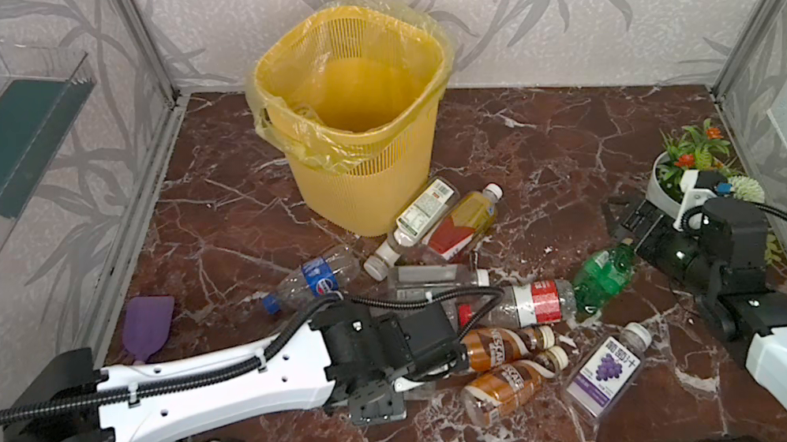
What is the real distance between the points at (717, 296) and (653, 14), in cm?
66.7
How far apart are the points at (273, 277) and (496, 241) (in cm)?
37.9
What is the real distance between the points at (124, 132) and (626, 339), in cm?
96.5
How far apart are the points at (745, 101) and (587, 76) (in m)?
0.321
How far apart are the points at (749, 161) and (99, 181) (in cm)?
123.5
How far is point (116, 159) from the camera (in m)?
1.079
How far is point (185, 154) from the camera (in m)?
1.131
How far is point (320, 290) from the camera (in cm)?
91.3
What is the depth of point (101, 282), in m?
1.006
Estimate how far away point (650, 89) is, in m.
1.247
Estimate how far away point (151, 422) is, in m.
0.428
